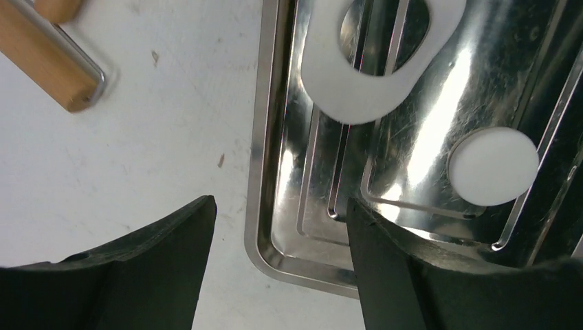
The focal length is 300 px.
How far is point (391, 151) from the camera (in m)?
0.213
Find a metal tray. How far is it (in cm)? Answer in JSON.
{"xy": [498, 80], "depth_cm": 18.5}
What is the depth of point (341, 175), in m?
0.227
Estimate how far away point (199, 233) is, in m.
0.125
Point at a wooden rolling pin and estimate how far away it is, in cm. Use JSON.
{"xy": [27, 46], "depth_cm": 21.4}
